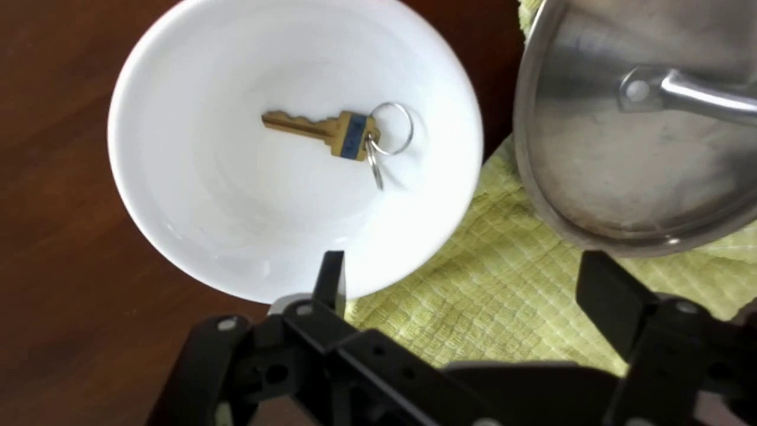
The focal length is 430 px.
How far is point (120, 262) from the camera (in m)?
0.21
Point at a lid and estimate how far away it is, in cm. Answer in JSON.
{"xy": [637, 104], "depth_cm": 18.1}
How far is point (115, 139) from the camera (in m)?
0.14
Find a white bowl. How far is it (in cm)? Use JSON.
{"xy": [245, 202], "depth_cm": 19.0}
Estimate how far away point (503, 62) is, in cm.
18.4
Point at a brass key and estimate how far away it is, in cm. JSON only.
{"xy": [343, 132], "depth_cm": 18.0}
